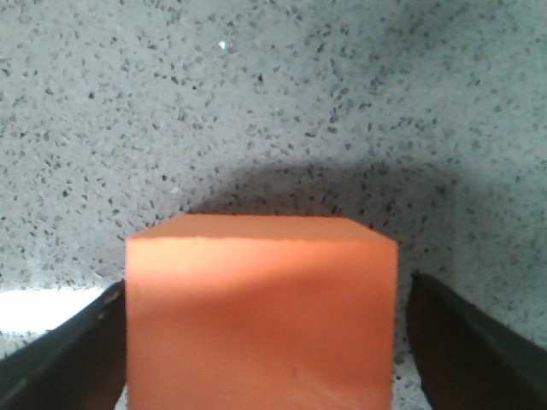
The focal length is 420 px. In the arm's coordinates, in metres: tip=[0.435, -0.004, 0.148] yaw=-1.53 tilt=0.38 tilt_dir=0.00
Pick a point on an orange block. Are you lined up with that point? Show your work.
Orange block: at (257, 312)
Spot straight below the gripper: (281, 310)
Offset right in the image ≈ -0.006 m
Offset up in the image ≈ 0.005 m
Image right, in the arm's axes = (cos(yaw), sin(yaw)) = (cos(-1.53), sin(-1.53)) = (0.041, -0.999)
Image up, in the arm's axes = (-sin(yaw), cos(yaw)) = (0.999, 0.041)
Move = offset right × image right + offset up × image up = -0.006 × (0.041, -0.999) + 0.005 × (0.999, 0.041) = (0.005, 0.006) m
Target = tip + move = (0.435, -0.004) + (0.005, 0.006) = (0.440, 0.002) m
Distance to move = √(0.005² + 0.006²) = 0.008 m
Lined up (within 0.02 m)? 0.008 < 0.02, so yes
